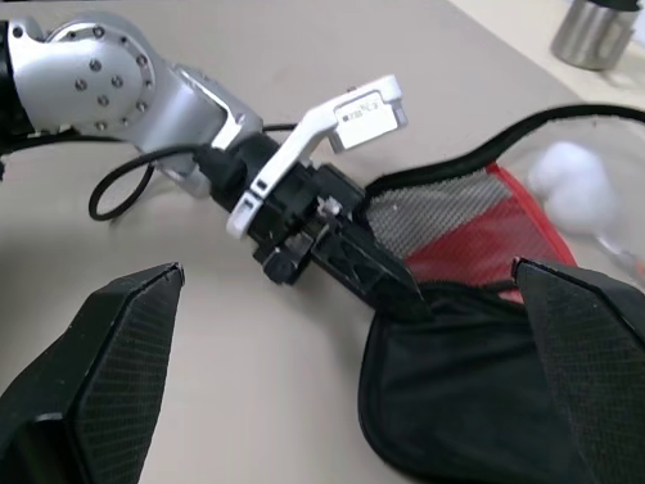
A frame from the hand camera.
Compute the depth of the spot at pixel x=636, y=398 in camera coordinates.
A: 277 millimeters
B: 139 millimeters
C: 70 millimeters
D: 35 millimeters
Answer: C
Determine whether the spot at pixel x=116, y=480 is positioned at a distance of less than 32 millimeters from the camera.
A: Yes
B: No
Answer: B
Can you tell me which is farther away, the spot at pixel x=468, y=410 or the spot at pixel x=574, y=9?
A: the spot at pixel x=468, y=410
B: the spot at pixel x=574, y=9
Answer: B
So how far is the spot at pixel x=583, y=248 from the spot at pixel x=531, y=175?
A: 213 millimeters
B: 121 millimeters
C: 68 millimeters
Answer: C
Measure the spot at pixel x=468, y=410 to the spot at pixel x=116, y=480, straight line.
A: 1485 millimeters
B: 810 millimeters
C: 442 millimeters
D: 241 millimeters
Answer: D
